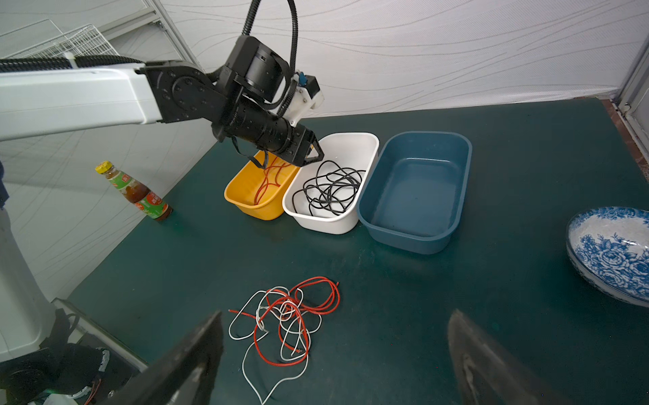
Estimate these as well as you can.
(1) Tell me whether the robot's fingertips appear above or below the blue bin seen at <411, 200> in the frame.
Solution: Below
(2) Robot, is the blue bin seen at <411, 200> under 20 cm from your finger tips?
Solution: No
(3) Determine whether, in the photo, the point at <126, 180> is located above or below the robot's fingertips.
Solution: Above
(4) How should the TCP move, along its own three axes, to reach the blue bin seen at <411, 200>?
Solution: Right by 15.3 cm, down by 12.5 cm, forward by 33.9 cm
